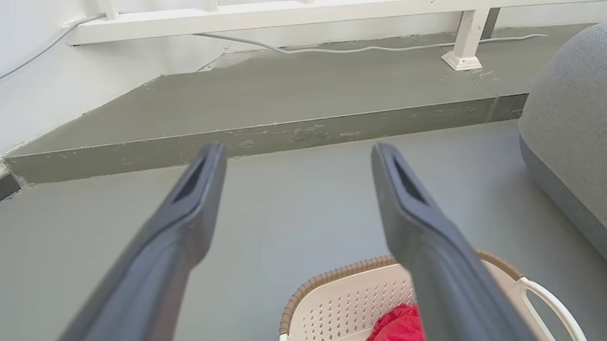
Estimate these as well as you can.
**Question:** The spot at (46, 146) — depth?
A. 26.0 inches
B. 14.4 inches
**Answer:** A. 26.0 inches

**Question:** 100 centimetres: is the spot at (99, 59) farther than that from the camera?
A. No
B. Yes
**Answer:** A. No

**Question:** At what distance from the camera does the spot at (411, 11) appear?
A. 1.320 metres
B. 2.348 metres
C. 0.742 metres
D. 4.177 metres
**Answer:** C. 0.742 metres

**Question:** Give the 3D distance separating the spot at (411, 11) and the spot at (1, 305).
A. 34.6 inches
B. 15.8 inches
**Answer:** A. 34.6 inches

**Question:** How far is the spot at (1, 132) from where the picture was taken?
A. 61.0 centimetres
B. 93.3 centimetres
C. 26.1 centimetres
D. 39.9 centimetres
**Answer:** A. 61.0 centimetres

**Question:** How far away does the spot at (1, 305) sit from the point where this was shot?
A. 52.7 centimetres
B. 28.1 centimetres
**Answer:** A. 52.7 centimetres

